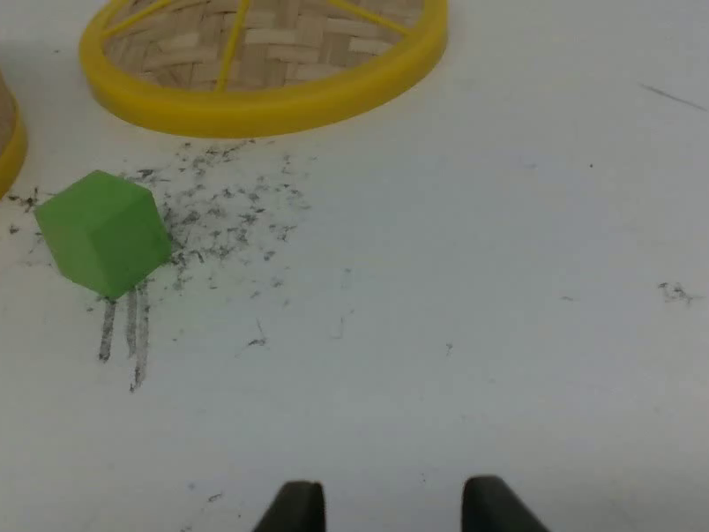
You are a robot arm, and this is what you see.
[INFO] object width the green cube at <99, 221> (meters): 0.044
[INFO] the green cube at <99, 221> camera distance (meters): 0.282
